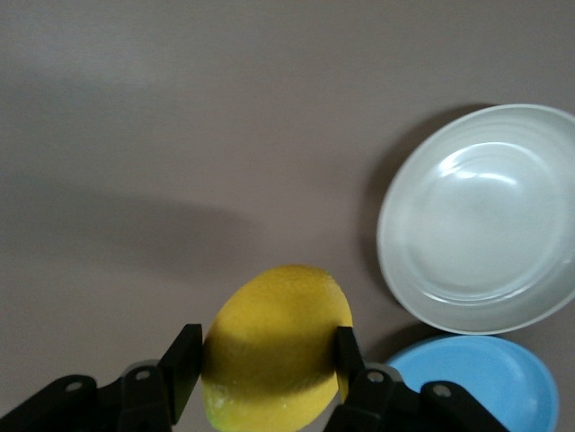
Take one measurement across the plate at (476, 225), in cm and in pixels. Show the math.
Actual size ≈ 20.0 cm
Edges: (475, 112), (475, 333)
Apparent size = 333 − 112 = 221 px
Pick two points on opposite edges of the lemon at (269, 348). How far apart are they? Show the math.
Actual size ≈ 5.5 cm
Edges: (204, 348), (333, 348)
Apparent size = 333 − 204 = 129 px
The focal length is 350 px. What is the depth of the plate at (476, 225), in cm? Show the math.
Distance = focal length × actual size ÷ apparent size = 350 × 20.0 ÷ 221 = 31.7 cm
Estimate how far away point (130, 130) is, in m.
0.286
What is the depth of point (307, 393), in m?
0.137
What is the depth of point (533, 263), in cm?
32.7
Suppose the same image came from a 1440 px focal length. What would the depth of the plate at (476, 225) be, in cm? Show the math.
Distance = focal length × actual size ÷ apparent size = 1440 × 20.0 ÷ 221 = 130.3 cm
